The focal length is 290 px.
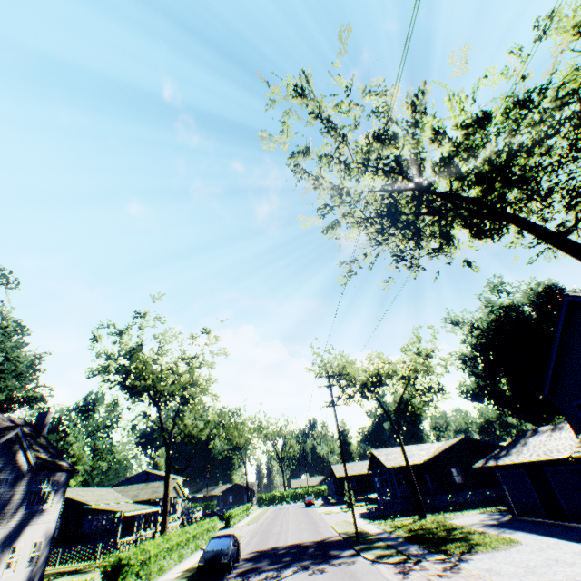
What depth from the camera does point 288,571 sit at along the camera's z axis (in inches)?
615

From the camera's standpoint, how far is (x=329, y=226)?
54.6ft

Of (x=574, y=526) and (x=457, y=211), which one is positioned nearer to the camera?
(x=457, y=211)

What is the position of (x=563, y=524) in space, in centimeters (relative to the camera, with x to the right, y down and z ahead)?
(1702, 1458, 1812)

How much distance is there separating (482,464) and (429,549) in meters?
12.0

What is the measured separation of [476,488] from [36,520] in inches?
1678

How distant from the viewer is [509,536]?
16.6m

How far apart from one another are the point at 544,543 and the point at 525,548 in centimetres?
142

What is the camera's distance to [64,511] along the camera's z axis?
32812mm

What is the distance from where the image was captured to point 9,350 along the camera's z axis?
4528 centimetres

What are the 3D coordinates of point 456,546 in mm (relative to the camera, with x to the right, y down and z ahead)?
(9214, 14212, 16156)

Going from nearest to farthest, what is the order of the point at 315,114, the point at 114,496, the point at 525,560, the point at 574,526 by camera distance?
1. the point at 315,114
2. the point at 525,560
3. the point at 574,526
4. the point at 114,496

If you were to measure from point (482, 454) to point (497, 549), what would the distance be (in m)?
26.1

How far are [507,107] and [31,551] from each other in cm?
3725

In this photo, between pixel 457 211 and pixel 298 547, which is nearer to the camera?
pixel 457 211

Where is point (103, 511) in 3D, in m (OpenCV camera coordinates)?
(-20.81, 24.66, 32.41)

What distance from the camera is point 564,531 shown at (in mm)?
16453

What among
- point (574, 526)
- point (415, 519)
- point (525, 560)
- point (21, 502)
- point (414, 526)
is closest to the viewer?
point (525, 560)

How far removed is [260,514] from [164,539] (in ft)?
144

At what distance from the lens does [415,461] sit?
35281mm

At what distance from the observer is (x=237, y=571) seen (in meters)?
17.0

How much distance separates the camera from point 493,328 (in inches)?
1806

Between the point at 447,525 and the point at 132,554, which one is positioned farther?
the point at 447,525
